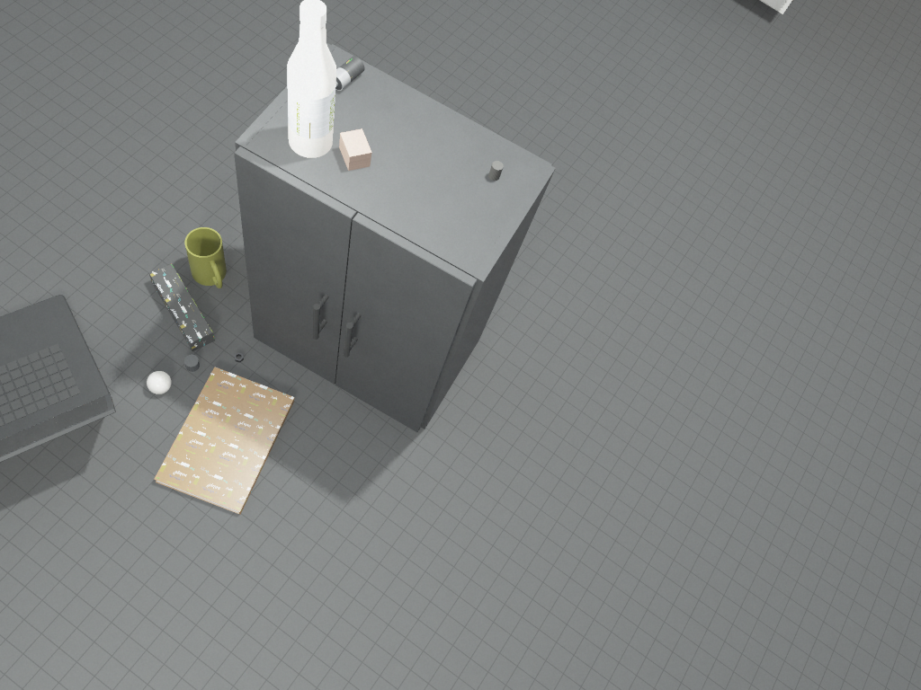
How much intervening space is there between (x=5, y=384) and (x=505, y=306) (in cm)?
96.3

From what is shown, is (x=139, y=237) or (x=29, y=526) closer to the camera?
(x=29, y=526)

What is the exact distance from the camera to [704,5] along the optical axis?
2281 mm

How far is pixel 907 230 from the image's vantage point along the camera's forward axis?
2048mm

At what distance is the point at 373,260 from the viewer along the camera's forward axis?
1.156 metres

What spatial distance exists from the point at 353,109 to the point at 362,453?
25.96 inches

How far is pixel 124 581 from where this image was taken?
138.5cm

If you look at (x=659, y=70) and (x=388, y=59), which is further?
(x=659, y=70)

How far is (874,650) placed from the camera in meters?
1.563

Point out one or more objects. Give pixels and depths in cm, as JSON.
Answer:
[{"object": "book", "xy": [225, 440], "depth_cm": 150.1}, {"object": "mug", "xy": [210, 265], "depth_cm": 158.4}]

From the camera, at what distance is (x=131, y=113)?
1.796 metres

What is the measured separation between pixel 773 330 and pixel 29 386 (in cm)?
152.3

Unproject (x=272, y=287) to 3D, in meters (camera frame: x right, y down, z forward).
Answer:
(-0.316, -0.096, 1.391)

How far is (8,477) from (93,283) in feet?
1.310

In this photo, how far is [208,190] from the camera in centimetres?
174.5

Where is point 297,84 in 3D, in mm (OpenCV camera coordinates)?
(-200, -319, 1012)

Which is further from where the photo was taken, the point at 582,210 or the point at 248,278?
the point at 582,210

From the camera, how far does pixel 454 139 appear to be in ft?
3.897
